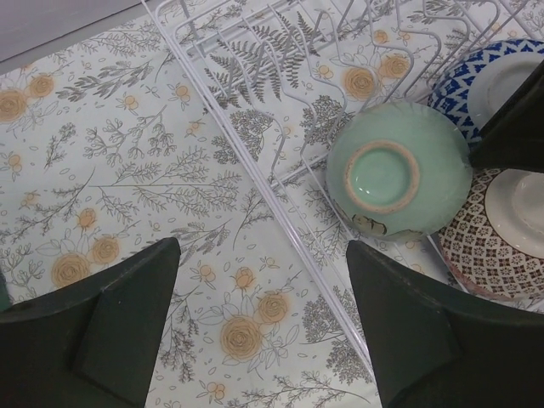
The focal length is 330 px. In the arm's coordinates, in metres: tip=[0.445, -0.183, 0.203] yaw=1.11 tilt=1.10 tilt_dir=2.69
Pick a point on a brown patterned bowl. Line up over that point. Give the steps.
Brown patterned bowl: at (491, 244)
Spot straight below the gripper: (267, 266)
Gap right in the picture ≈ 0.167 m
Gap up in the picture ≈ 0.012 m
Picture right, in the arm's axes = (cos(yaw), sin(yaw)) = (cos(1.11), sin(1.11)) = (0.445, 0.896)
Picture up, in the arm's axes = (-sin(yaw), cos(yaw)) = (-0.896, 0.445)
Move = gap right * picture right + gap up * picture up = 0.167 * (0.445, 0.896) + 0.012 * (-0.896, 0.445) = (0.064, 0.155) m
New position = tip + move = (0.445, -0.183) + (0.064, 0.155) = (0.509, -0.028) m
Distance to move = sqrt(0.064^2 + 0.155^2) = 0.168 m
Lined up before the move (within 0.02 m)? 0.168 >= 0.02, so no
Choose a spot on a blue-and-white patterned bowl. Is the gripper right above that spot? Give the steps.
Blue-and-white patterned bowl: at (474, 87)
Spot straight below the gripper: (267, 266)
Gap right in the picture ≈ 0.171 m
Gap up in the picture ≈ 0.142 m
Picture right, in the arm's axes = (cos(yaw), sin(yaw)) = (cos(1.11), sin(1.11)) = (0.445, 0.896)
Picture up, in the arm's axes = (-sin(yaw), cos(yaw)) = (-0.896, 0.445)
Move = gap right * picture right + gap up * picture up = 0.171 * (0.445, 0.896) + 0.142 * (-0.896, 0.445) = (-0.051, 0.216) m
New position = tip + move = (0.445, -0.183) + (-0.051, 0.216) = (0.394, 0.033) m
Distance to move = sqrt((-0.051)^2 + 0.216^2) = 0.222 m
Lined up (within 0.02 m)? 0.222 >= 0.02, so no
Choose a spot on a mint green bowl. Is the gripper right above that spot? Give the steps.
Mint green bowl: at (399, 176)
Spot straight below the gripper: (267, 266)
Gap right in the picture ≈ 0.095 m
Gap up in the picture ≈ 0.058 m
Picture right, in the arm's axes = (cos(yaw), sin(yaw)) = (cos(1.11), sin(1.11)) = (0.445, 0.896)
Picture up, in the arm's axes = (-sin(yaw), cos(yaw)) = (-0.896, 0.445)
Move = gap right * picture right + gap up * picture up = 0.095 * (0.445, 0.896) + 0.058 * (-0.896, 0.445) = (-0.010, 0.111) m
New position = tip + move = (0.445, -0.183) + (-0.010, 0.111) = (0.435, -0.072) m
Distance to move = sqrt((-0.010)^2 + 0.111^2) = 0.111 m
Lined up (within 0.02 m)? 0.111 >= 0.02, so no
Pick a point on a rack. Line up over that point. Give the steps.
Rack: at (246, 59)
Spot straight below the gripper: (267, 266)
Gap right in the picture ≈ -0.024 m
Gap up in the picture ≈ 0.224 m
Picture right, in the arm's axes = (cos(yaw), sin(yaw)) = (cos(1.11), sin(1.11)) = (0.445, 0.896)
Picture up, in the arm's axes = (-sin(yaw), cos(yaw)) = (-0.896, 0.445)
Move = gap right * picture right + gap up * picture up = -0.024 * (0.445, 0.896) + 0.224 * (-0.896, 0.445) = (-0.211, 0.078) m
New position = tip + move = (0.445, -0.183) + (-0.211, 0.078) = (0.234, -0.105) m
Distance to move = sqrt((-0.211)^2 + 0.078^2) = 0.225 m
Lined up before the move (within 0.02 m)? 0.225 >= 0.02, so no
